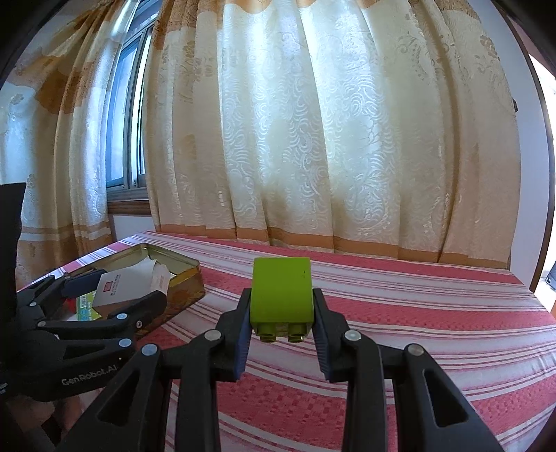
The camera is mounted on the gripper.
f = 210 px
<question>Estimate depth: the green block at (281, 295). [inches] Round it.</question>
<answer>I'd estimate 4 inches.</answer>
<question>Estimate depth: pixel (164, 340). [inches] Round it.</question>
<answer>I'd estimate 8 inches.</answer>
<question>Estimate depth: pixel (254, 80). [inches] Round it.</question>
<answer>I'd estimate 17 inches.</answer>
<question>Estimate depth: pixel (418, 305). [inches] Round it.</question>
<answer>I'd estimate 11 inches.</answer>
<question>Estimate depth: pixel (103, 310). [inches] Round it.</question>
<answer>I'd estimate 5 inches.</answer>
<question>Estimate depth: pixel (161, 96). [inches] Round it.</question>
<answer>I'd estimate 18 inches.</answer>
